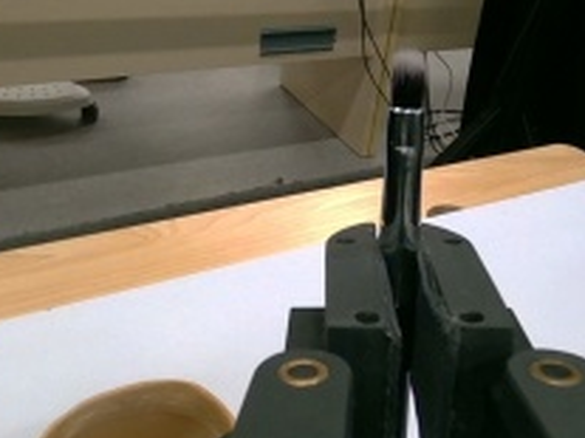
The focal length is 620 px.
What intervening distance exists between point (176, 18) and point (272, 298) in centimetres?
114.7

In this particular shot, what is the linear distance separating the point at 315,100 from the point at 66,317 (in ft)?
5.75

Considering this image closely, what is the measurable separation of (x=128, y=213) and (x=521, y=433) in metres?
1.52

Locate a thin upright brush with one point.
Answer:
(399, 170)

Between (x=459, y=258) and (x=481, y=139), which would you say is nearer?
(x=459, y=258)

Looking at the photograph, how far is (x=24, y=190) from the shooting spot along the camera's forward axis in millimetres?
1576

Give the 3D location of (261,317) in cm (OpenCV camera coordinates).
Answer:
(-2.0, 6.5, 40.2)

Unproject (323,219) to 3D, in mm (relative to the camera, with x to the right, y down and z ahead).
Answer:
(28, 0, 533)

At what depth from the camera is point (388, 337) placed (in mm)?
79

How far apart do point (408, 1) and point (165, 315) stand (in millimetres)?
1461

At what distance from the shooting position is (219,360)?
1.211 feet

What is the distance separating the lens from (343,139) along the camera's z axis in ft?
6.40

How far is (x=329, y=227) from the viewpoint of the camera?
52.5 centimetres

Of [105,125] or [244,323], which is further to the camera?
[105,125]

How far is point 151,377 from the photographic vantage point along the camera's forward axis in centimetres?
35.4

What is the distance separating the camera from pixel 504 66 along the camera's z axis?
147.9 cm

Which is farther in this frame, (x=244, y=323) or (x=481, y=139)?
(x=481, y=139)

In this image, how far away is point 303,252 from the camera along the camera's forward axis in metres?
0.46
